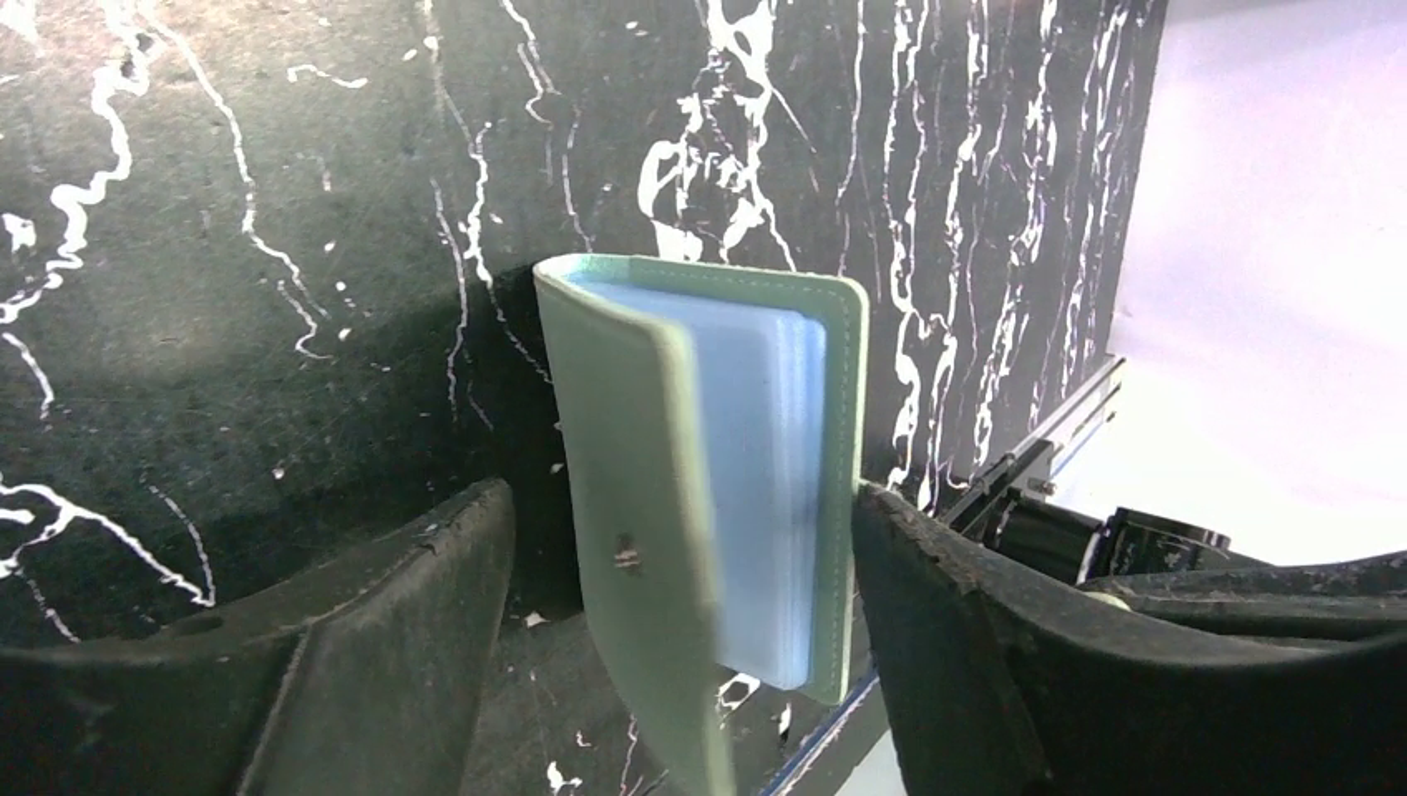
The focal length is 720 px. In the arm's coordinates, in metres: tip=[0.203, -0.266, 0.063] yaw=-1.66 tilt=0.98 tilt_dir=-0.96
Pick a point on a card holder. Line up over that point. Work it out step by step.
Card holder: pixel (666, 481)
Where the gripper would land: (593, 457)
Gap right in the image: about -0.012 m (measured in the arm's xy plane; from this camera angle, the point appears right of the landing spot)
Gap up in the image: about 0.008 m (measured in the arm's xy plane; from this camera angle, the point appears below the landing spot)
Image right, in the arm's axes = (cos(yaw), sin(yaw)) = (cos(-1.66), sin(-1.66)) = (-0.089, -0.996)
Image up, in the arm's axes = (-sin(yaw), cos(yaw)) = (0.996, -0.089)
Move = gap right * image right + gap up * image up = -0.012 * (-0.089, -0.996) + 0.008 * (0.996, -0.089) = (0.009, 0.011) m
New position = tip + move = (0.203, -0.266) + (0.009, 0.011) = (0.212, -0.255) m
Length of the move = sqrt(0.009^2 + 0.011^2) = 0.014 m
Lined up already (within 0.02 m)? 0.014 < 0.02, so yes
